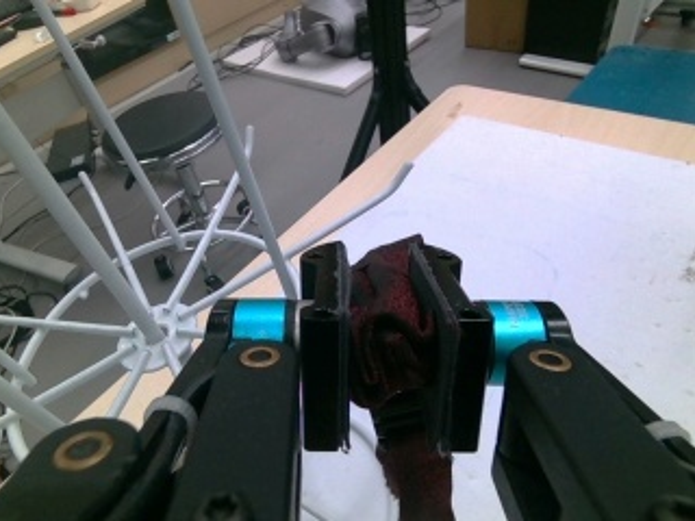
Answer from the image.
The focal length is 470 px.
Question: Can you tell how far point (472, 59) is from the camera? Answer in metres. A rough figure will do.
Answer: 2.23 metres

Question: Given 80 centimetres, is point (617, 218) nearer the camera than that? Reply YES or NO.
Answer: YES

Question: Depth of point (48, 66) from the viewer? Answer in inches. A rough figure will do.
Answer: 61 inches

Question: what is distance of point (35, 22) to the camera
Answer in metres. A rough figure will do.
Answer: 1.27 metres

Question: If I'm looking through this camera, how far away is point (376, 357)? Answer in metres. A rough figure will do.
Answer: 0.09 metres

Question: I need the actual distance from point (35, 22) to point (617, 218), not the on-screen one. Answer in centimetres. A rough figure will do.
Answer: 152 centimetres

